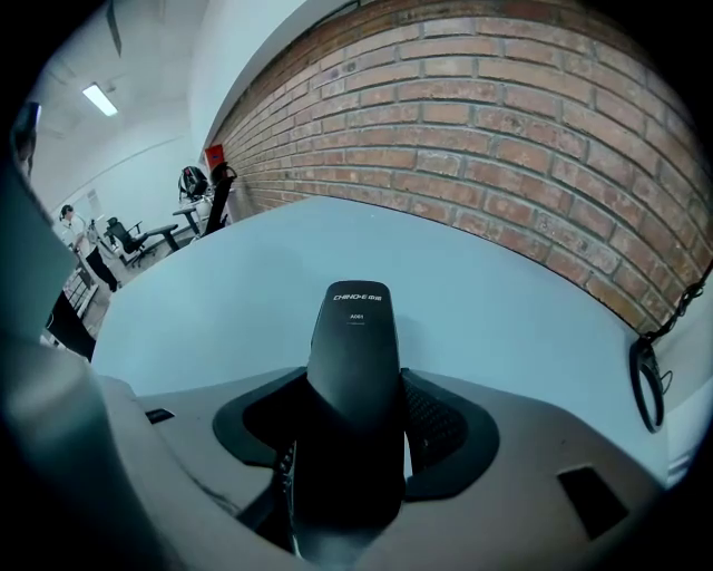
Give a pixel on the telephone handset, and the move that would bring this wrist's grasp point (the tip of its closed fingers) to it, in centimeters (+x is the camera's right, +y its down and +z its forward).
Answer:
(354, 334), offset (0.7, -2.3, -0.5)

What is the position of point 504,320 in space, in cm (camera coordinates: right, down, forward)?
(19.3, 4.5, 17.5)

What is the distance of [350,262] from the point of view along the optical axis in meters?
0.272

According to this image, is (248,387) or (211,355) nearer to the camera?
(248,387)

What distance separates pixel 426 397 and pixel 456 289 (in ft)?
0.630

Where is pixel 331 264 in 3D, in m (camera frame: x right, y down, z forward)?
(-0.039, -0.034, 0.268)

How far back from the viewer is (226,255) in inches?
12.07

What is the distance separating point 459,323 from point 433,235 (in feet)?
0.754

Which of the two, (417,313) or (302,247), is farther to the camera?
(302,247)

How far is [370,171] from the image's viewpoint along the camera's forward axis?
0.449 metres

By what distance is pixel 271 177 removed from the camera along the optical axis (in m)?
0.856

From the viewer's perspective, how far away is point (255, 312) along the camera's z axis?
19.6 centimetres

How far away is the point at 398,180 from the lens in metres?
0.409

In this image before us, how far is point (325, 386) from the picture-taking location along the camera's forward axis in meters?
0.089

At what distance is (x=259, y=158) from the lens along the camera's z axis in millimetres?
846

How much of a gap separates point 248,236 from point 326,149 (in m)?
0.422

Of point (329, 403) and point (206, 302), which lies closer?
point (329, 403)

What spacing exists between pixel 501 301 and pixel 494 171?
0.904ft
